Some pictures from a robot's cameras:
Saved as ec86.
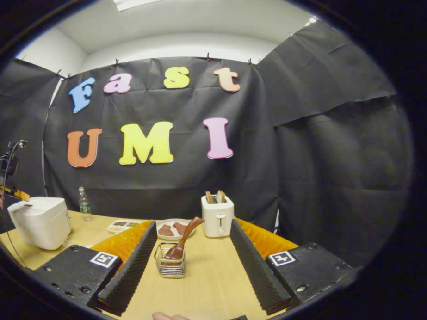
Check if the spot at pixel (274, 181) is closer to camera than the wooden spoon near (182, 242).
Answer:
no
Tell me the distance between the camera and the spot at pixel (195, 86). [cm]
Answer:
99.7 cm
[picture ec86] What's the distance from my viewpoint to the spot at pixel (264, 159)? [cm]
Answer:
100.8 cm
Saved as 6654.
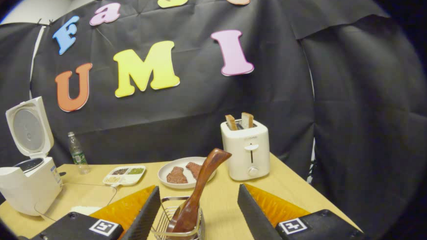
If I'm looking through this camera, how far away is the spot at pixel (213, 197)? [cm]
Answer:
37.8 cm
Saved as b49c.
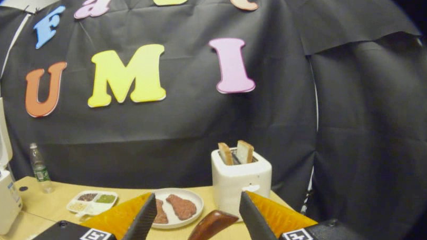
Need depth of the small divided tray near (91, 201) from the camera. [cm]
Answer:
37.6 cm
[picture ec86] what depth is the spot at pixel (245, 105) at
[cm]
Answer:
100.7 cm
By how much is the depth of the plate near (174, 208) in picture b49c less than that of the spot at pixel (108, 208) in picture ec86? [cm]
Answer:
34.9 cm
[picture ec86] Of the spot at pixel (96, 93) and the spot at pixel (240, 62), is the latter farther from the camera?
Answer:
yes
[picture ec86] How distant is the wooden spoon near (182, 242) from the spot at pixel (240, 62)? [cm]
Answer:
150.7 cm
